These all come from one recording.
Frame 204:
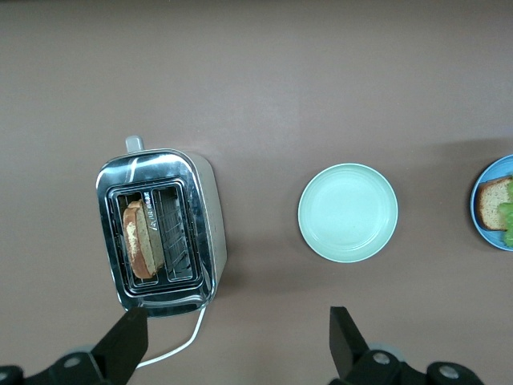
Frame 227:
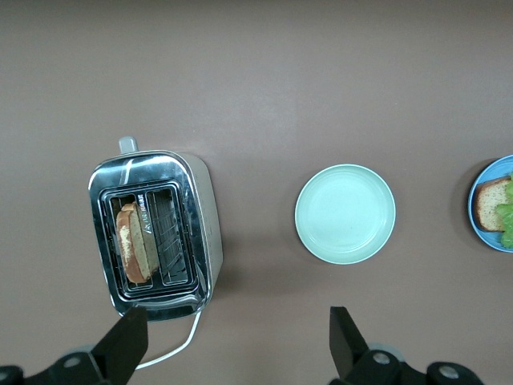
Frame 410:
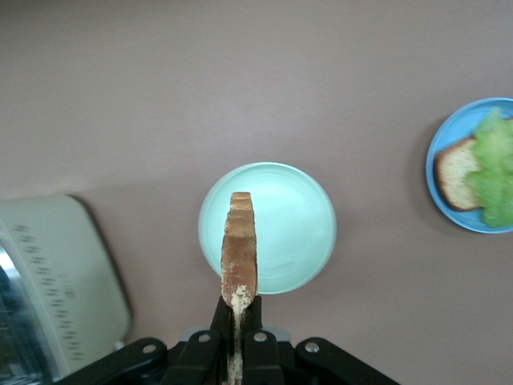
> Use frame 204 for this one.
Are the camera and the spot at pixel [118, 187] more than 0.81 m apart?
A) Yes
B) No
B
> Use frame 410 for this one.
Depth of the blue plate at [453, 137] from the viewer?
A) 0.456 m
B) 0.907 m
A
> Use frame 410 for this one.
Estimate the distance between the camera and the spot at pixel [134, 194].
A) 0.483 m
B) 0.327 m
A
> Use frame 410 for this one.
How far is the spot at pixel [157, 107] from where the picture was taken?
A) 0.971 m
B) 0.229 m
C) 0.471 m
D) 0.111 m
C
